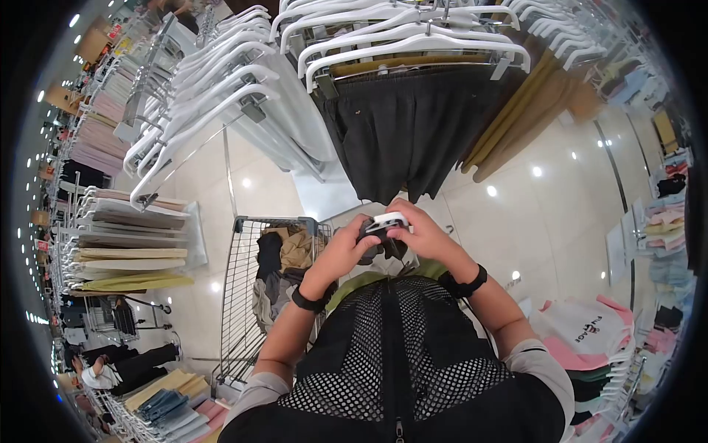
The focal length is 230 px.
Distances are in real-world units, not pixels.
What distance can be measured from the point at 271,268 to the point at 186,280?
1275 mm

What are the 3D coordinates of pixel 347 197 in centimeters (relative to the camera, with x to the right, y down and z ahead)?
(-6.7, -13.2, 149.3)

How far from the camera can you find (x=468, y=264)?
1.305ft

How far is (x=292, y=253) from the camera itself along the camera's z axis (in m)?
0.979

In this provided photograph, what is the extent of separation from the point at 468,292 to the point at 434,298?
7.6cm

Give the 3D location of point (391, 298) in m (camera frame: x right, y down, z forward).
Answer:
(0.062, 0.148, 0.394)

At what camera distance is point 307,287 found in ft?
1.331

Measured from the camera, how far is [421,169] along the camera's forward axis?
2.148 ft

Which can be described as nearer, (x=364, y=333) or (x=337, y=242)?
(x=364, y=333)

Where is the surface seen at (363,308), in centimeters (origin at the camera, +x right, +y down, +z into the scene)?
(1.0, 16.4, 38.8)

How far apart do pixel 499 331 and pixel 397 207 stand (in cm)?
35.3

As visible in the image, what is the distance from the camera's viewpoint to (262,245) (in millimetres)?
1007

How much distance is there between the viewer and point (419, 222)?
0.409 metres

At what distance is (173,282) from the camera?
1.562 meters

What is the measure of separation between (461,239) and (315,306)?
1372 mm

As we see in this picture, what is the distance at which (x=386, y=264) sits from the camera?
1517 millimetres

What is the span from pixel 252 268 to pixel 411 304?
0.830m

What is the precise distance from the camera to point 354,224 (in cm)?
42.4

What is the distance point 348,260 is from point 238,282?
2.276ft
